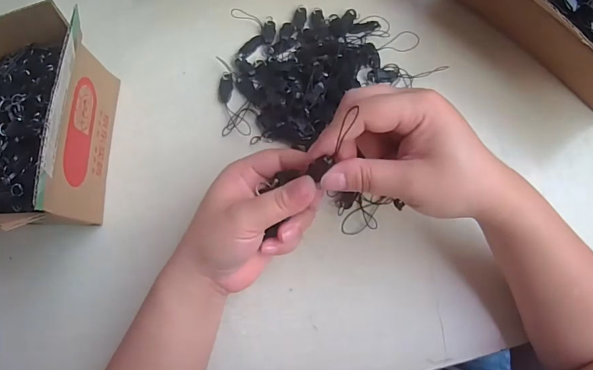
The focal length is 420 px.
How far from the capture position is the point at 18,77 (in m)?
0.272

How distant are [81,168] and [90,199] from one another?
0.033 metres

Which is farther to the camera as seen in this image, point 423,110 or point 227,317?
point 227,317

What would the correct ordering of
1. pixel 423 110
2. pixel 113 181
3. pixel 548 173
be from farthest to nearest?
pixel 113 181
pixel 548 173
pixel 423 110

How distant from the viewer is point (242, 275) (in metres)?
0.293

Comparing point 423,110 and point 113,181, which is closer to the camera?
point 423,110

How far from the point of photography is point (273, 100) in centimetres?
35.7

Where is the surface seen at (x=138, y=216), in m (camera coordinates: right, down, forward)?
(-0.146, 0.025, 0.362)

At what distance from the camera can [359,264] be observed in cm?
33.7

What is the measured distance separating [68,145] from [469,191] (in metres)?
0.294

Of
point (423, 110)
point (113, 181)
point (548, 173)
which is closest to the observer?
point (423, 110)

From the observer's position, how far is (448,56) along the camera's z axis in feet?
1.177

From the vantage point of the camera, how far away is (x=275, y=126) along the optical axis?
1.168ft

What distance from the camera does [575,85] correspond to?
336 mm

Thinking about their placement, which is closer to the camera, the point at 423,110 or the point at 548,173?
the point at 423,110

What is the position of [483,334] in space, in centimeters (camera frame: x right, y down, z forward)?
(16.0, 12.7, 31.6)

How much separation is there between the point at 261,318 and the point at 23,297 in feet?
0.858

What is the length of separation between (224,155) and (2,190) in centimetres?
19.5

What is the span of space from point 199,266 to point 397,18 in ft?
0.931

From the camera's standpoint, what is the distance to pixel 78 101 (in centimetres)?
30.8

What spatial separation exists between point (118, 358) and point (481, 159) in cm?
29.1

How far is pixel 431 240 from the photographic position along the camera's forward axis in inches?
13.30

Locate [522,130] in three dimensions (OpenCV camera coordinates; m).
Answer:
(0.207, -0.057, 0.344)
